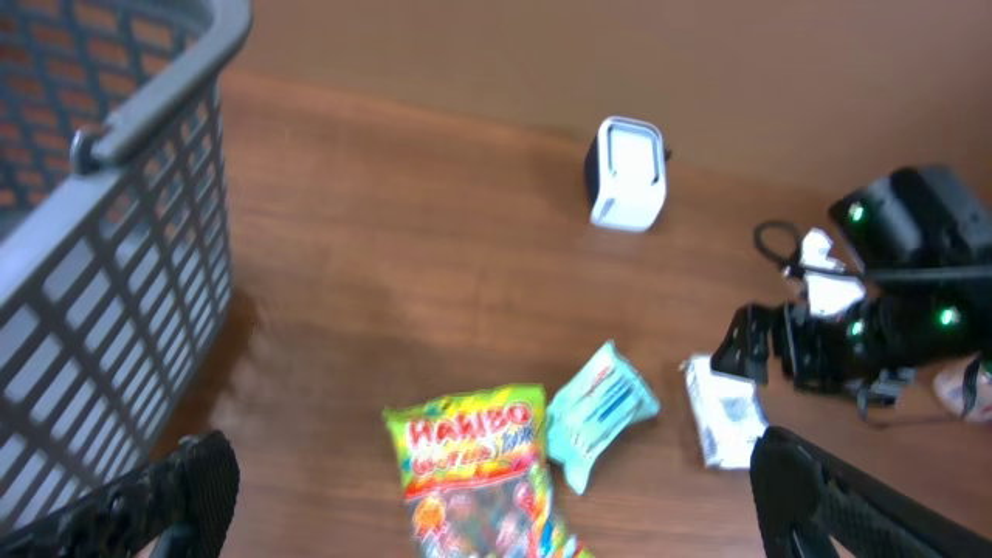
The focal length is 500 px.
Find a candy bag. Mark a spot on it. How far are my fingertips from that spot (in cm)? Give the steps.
Where the fingertips would meet: at (492, 457), depth: about 9.5 cm
Candy bag: at (470, 434), depth: about 41.3 cm
Forward = object depth - fingertip depth = 41.3 - 9.5 = 31.8 cm
Right of the fingertips: about -2.1 cm
Down from the fingertips: about 9.4 cm
Total distance = sqrt(forward^2 + right^2 + down^2) = sqrt(31.8^2 + (-2.1)^2 + 9.4^2) = 33.2 cm
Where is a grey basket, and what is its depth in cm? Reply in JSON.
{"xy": [115, 254], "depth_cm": 23.7}
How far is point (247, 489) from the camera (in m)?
0.389
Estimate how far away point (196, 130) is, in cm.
28.2
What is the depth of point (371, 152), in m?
0.650
